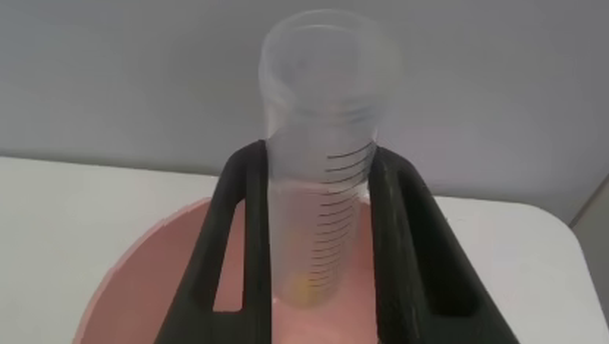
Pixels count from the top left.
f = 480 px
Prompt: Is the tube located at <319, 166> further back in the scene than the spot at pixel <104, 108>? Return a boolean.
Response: false

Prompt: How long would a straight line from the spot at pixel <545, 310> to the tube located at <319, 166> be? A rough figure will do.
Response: approx. 20 cm

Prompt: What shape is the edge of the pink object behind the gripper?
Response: Rounded, curved

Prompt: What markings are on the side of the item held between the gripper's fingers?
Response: Short dark horizontal lines

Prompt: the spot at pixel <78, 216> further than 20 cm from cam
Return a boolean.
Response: true

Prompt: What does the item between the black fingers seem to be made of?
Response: Clear plastic

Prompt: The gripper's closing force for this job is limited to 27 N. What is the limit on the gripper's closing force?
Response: The closing force is limited to 27 N.

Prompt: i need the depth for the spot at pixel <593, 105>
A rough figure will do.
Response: approx. 25 cm

